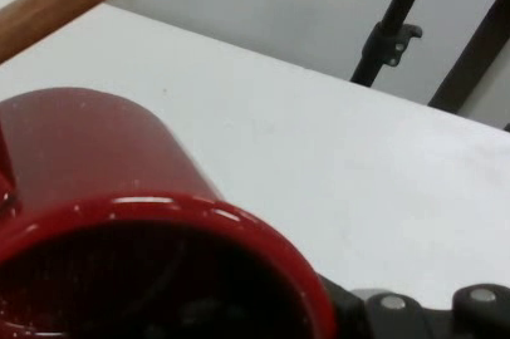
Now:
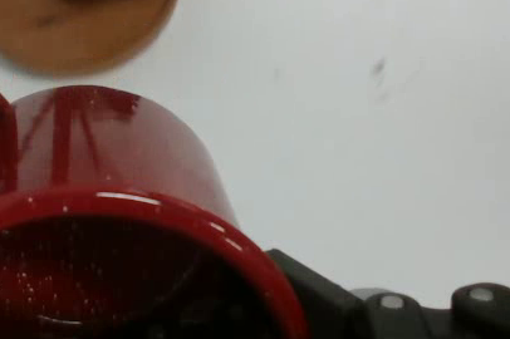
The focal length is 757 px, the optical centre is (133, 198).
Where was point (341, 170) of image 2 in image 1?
out of view
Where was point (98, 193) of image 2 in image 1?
moved
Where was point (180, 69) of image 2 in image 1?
out of view
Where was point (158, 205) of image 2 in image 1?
moved
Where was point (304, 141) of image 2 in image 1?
out of view
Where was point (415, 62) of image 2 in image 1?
out of view
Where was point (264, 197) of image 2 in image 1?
out of view
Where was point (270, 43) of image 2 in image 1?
out of view
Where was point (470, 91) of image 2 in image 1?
out of view
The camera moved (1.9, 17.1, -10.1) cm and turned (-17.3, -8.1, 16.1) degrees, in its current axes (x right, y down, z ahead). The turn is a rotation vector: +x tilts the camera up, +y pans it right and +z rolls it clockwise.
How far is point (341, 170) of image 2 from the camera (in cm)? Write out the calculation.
Same point in image 1: out of view, so can't triangulate
Estimated depth: about 45.3 cm
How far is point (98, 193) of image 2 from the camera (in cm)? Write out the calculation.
Same point in image 1: it moved, so can't triangulate
Estimated depth: about 13.6 cm
